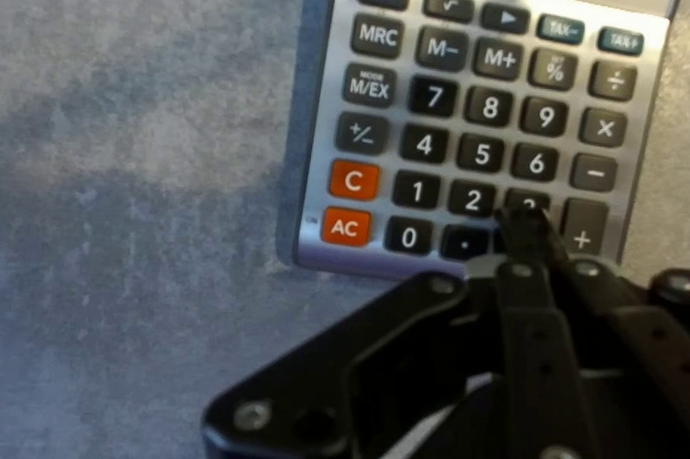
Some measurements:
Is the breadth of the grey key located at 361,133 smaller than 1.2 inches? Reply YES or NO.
YES
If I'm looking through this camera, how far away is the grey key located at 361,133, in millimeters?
167
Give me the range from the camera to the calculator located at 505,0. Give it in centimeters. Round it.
17
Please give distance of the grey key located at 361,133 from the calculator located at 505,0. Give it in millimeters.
57
